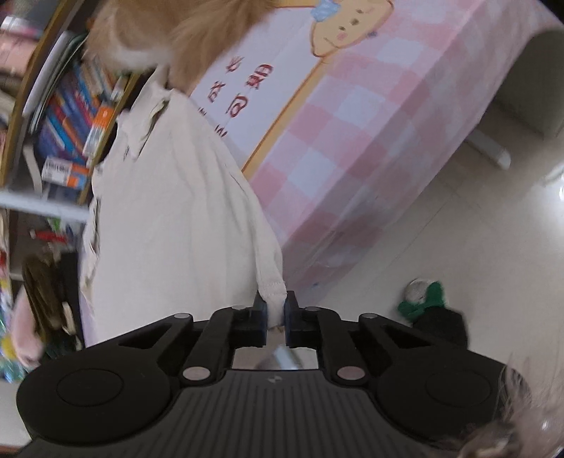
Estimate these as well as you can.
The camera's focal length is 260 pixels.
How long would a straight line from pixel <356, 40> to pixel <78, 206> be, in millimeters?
approx. 821 mm

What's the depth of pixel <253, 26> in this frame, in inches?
approx. 9.5 in

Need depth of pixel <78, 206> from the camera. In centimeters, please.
approx. 64.1 cm

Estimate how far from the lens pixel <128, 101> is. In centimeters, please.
approx. 52.5 cm

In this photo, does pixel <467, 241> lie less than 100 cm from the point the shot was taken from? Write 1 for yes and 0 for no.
1

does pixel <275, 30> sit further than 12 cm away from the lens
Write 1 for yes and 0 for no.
1

